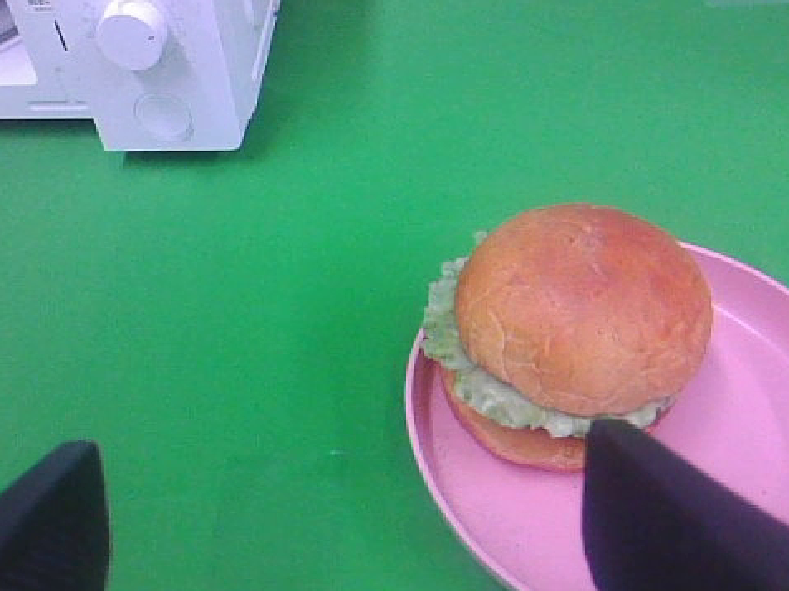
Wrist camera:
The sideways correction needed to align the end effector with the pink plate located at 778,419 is 214 millimetres right.
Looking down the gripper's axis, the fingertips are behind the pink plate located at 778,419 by 234 millimetres.
